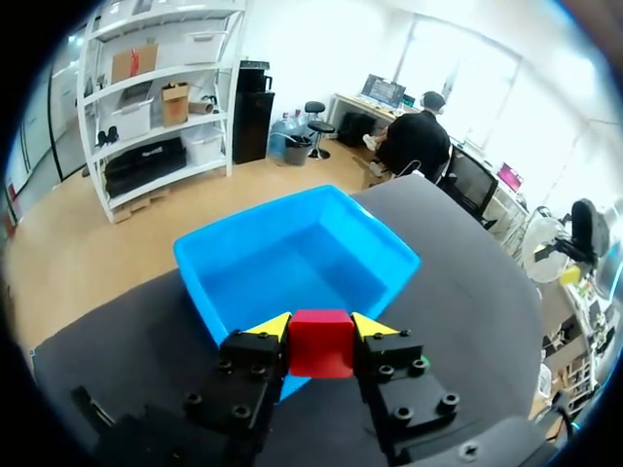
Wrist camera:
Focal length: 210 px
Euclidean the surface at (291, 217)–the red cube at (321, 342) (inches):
7.8
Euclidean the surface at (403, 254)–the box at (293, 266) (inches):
5.5
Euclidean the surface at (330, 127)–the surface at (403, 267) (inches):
83.8
